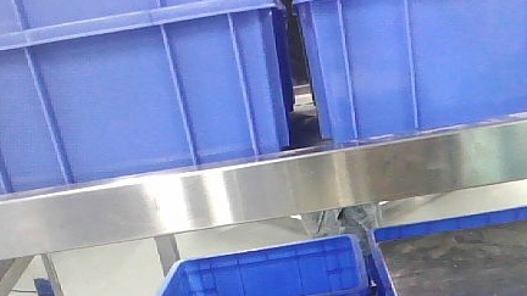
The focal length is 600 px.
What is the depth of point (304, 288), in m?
1.373
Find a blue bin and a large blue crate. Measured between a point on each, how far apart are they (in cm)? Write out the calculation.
Blue bin: pixel (415, 49), depth ≈ 61.8 cm
Large blue crate: pixel (165, 88), depth ≈ 60.7 cm
Difference in the image plane ≈ 25.7 cm
Depth difference = 61.8 - 60.7 = 1.1 cm
Distance = sqrt(difference in the image plane^2 + depth difference^2) = sqrt(25.7^2 + 1.1^2) = 25.7 cm
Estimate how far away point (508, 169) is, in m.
0.596
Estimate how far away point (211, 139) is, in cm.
62.6
